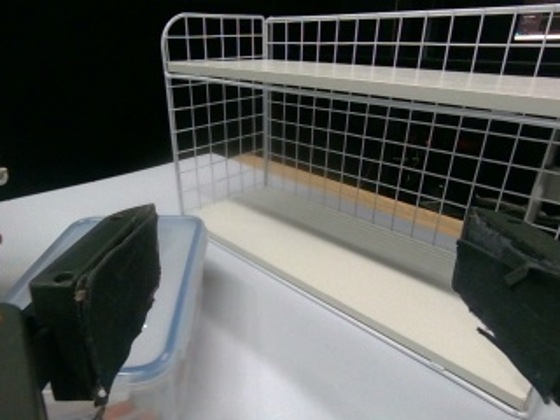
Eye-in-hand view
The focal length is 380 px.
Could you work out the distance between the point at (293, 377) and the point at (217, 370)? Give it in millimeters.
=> about 56 millimeters
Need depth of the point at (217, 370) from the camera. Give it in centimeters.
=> about 27.9 centimeters
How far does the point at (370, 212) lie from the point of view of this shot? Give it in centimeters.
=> about 51.5 centimeters
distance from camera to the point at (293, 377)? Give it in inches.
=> about 10.9 inches
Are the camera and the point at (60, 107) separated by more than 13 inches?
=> yes
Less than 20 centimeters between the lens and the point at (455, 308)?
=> no
